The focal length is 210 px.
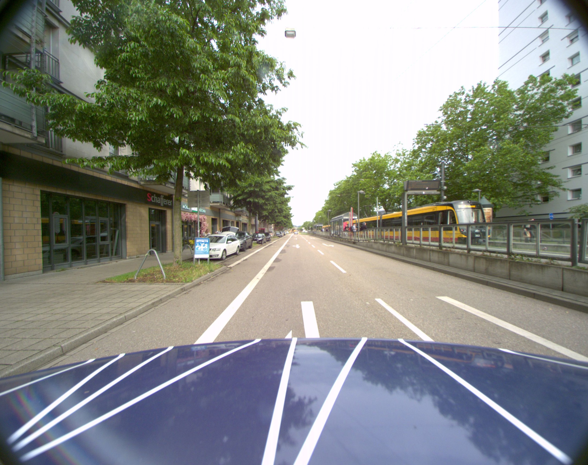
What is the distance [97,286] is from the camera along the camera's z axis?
630 cm

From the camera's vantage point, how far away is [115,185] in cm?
1004

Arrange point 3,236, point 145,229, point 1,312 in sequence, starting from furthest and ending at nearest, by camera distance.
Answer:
point 145,229, point 3,236, point 1,312

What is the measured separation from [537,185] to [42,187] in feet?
160

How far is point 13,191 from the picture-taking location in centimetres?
659

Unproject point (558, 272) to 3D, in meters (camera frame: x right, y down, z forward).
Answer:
(5.42, 0.78, 4.25)

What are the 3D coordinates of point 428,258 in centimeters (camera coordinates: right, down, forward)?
(528, 92, 817)

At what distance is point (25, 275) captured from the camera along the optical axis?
22.4 ft

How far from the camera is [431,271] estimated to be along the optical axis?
7.30m

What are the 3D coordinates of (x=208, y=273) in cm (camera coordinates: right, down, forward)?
(-332, 149, 792)

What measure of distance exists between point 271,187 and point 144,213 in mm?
12433

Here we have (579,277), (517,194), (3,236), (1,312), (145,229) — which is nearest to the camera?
(579,277)

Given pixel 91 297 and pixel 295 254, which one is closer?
pixel 91 297

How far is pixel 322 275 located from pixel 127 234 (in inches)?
417

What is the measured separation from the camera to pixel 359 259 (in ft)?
37.4

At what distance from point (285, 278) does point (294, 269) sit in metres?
1.67

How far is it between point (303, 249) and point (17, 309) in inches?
606

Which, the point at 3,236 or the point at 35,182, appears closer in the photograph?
the point at 3,236

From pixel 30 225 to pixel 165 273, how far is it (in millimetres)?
4629

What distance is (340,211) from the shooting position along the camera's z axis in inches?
2678

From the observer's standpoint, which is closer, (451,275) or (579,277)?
(579,277)

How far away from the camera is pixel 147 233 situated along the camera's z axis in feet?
40.9

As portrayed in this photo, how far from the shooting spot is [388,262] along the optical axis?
10.1m
